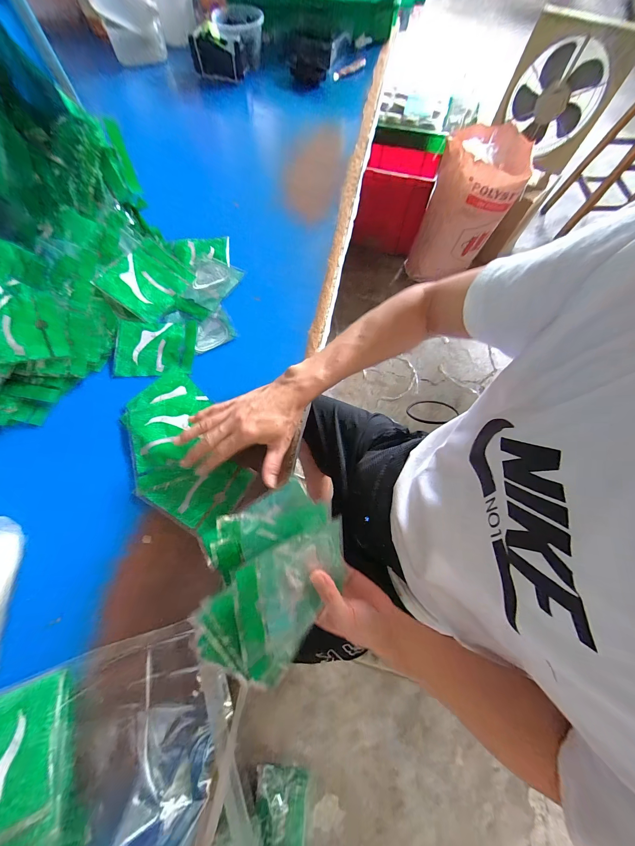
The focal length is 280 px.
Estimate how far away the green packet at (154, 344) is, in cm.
47.1
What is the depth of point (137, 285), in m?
0.493
